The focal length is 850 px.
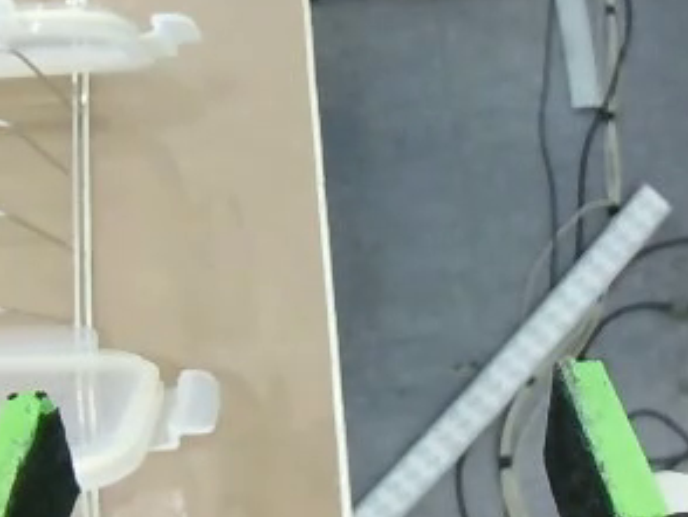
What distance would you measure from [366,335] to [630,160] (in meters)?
0.602

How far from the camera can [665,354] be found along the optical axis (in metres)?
1.482

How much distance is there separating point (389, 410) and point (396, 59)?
640 mm

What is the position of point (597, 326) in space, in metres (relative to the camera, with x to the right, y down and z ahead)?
(0.453, 0.124, 1.474)

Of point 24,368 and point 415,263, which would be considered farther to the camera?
point 415,263

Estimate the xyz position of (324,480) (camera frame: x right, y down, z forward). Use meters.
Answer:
(-0.010, 0.113, 0.424)

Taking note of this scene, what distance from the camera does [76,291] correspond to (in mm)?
427

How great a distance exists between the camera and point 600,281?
4.881ft

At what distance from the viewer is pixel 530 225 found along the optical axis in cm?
152.1

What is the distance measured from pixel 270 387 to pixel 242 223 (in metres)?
0.087

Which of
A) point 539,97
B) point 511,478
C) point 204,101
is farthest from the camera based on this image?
point 539,97

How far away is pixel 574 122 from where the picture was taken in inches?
61.92

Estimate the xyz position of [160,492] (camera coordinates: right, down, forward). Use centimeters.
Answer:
(-9.2, 11.9, 41.2)

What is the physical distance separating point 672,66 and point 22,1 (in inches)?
56.81

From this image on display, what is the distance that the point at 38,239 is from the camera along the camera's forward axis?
43.1 centimetres

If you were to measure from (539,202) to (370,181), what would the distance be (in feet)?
1.029

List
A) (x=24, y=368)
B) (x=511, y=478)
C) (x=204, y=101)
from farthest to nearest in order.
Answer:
(x=511, y=478) → (x=204, y=101) → (x=24, y=368)

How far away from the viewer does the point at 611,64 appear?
160.3 centimetres

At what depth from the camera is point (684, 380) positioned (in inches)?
58.19

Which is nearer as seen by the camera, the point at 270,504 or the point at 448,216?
the point at 270,504

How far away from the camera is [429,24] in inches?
61.96

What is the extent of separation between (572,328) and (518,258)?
0.159 metres

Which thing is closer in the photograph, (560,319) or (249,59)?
(249,59)
